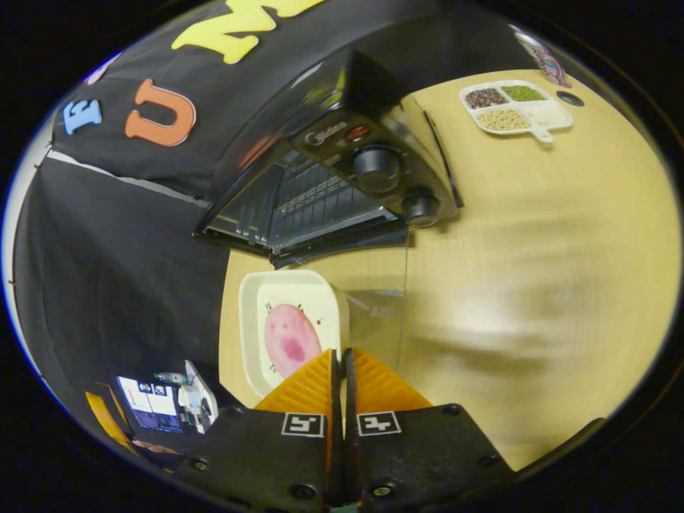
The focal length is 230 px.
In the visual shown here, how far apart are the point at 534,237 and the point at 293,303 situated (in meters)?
0.259

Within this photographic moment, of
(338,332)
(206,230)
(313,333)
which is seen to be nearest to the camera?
(338,332)

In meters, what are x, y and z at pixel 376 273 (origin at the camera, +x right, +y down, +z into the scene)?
(0.048, 0.026, 0.315)

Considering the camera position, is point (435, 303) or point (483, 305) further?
point (435, 303)

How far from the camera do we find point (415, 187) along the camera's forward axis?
18.1cm

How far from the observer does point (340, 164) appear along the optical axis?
15.7 centimetres

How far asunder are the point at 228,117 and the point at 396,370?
756 millimetres

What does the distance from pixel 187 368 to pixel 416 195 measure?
4.783 feet

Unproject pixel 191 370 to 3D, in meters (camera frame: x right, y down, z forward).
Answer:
(-0.824, 0.705, 0.911)

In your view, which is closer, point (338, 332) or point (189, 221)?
point (338, 332)

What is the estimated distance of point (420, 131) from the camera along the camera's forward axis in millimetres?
164

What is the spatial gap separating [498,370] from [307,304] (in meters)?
0.216

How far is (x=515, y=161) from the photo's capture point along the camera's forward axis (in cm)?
20.3

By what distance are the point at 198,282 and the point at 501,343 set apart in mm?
1142

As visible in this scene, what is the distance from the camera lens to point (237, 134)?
54.5 cm

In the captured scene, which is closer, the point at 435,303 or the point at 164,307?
the point at 435,303

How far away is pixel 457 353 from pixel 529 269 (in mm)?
130

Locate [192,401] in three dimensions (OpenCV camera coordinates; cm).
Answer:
(-73.6, 81.2, 73.1)

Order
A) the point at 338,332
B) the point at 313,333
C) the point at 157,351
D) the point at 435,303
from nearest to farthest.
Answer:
the point at 338,332, the point at 313,333, the point at 435,303, the point at 157,351

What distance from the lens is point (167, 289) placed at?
2.711 ft

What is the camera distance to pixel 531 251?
181 millimetres

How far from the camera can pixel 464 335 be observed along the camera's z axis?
8.37 inches

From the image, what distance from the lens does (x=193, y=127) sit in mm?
476
